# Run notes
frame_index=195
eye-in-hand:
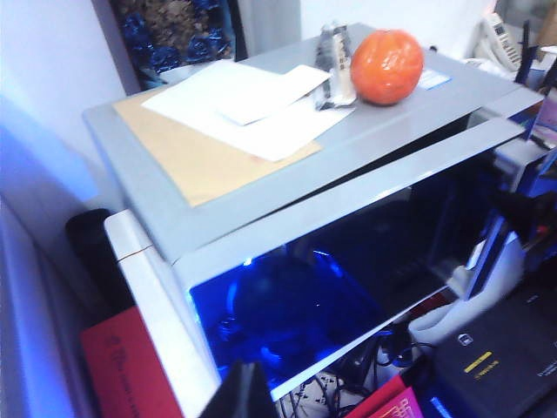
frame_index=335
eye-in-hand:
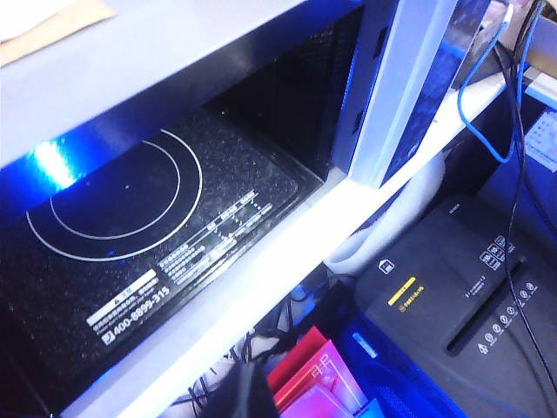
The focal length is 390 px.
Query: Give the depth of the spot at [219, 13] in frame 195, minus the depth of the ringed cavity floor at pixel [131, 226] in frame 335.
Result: 32.6 cm
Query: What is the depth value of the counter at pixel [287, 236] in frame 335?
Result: 39.4 cm
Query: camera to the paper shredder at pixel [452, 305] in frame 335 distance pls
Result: 63.3 cm
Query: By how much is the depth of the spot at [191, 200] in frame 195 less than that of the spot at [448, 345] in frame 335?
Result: 25.9 cm
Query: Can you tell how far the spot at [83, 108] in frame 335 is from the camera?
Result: 13.4 cm
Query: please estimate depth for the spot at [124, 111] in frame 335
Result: 14.3 cm
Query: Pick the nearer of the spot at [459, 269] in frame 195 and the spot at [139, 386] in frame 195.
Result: The spot at [459, 269] in frame 195
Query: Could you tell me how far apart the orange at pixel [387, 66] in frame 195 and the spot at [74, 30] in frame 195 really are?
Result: 59.4 cm
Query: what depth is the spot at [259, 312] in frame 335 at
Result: 38.2 cm
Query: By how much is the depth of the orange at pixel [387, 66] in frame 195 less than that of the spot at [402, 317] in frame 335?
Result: 21.7 cm
